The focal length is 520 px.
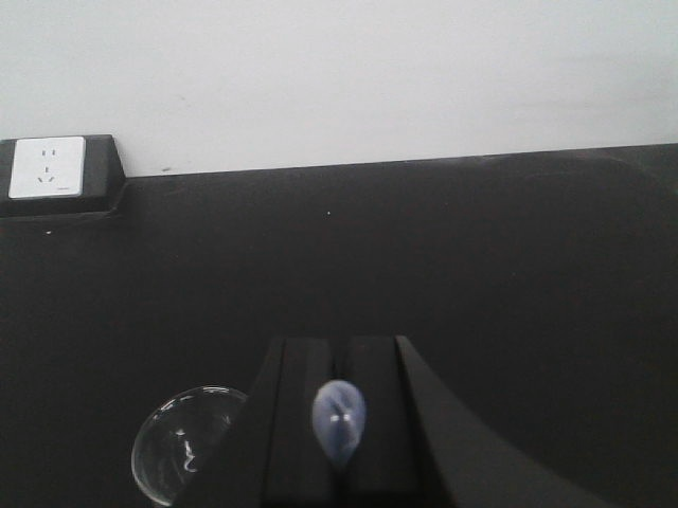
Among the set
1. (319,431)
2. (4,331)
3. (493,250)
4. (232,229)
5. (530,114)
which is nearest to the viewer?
(319,431)

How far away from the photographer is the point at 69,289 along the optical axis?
0.544 m

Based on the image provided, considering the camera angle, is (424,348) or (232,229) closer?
(424,348)

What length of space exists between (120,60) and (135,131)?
94 millimetres

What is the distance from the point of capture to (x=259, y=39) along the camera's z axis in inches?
25.50

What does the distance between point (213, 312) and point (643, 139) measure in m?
0.676

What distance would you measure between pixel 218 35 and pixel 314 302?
354 mm

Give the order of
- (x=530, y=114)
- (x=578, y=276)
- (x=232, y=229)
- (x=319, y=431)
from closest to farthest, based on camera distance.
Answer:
1. (x=319, y=431)
2. (x=578, y=276)
3. (x=232, y=229)
4. (x=530, y=114)

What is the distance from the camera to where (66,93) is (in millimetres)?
662

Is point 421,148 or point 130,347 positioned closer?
point 130,347

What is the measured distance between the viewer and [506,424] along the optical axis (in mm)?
406

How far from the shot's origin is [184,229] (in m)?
0.633

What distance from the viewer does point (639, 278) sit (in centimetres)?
54.6

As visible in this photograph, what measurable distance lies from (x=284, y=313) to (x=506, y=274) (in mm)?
237

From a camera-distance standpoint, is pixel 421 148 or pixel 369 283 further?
pixel 421 148

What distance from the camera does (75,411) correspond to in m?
0.422

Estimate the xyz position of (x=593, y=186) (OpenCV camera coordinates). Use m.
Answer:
(0.335, -0.066, 0.699)

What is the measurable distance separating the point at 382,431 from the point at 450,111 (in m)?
0.690

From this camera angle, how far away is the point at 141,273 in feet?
1.853

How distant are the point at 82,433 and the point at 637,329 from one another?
1.586 ft

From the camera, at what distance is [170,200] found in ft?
2.253

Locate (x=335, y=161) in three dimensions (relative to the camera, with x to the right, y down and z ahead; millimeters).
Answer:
(-7, -109, 756)

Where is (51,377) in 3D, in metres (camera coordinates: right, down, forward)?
(-0.247, 0.120, 0.450)
